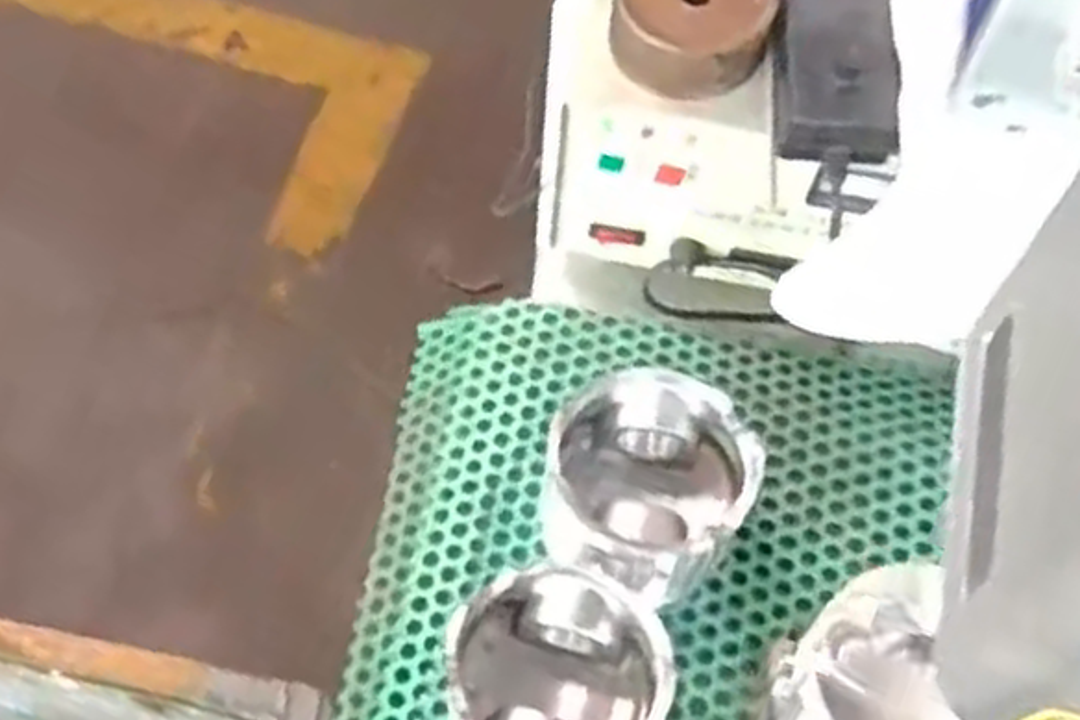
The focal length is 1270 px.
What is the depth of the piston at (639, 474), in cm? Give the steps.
Opposite edges: (693, 378), (602, 573)
Real size ≈ 10.2 cm
Size in pixels = √((693 - 602)² + (573 - 378)²) = 215 px
Distance = focal length × real size / size in pixels = 1270 × 10.2 / 215 = 60.3 cm
